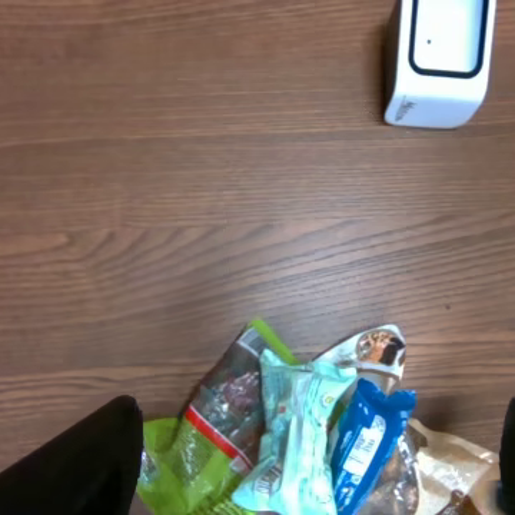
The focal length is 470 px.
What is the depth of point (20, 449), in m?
0.391
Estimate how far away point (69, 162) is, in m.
0.433
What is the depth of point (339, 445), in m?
0.353
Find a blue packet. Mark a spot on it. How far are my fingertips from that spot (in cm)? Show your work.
Where the fingertips would meet: pixel (311, 423), depth: about 9.5 cm
Blue packet: pixel (369, 428), depth: about 34.8 cm
Forward = object depth - fingertip depth = 34.8 - 9.5 = 25.3 cm
Right of the fingertips: about 4.1 cm
Down from the fingertips: about 9.3 cm
Straight-line distance = sqrt(forward^2 + right^2 + down^2) = sqrt(25.3^2 + 4.1^2 + 9.3^2) = 27.3 cm
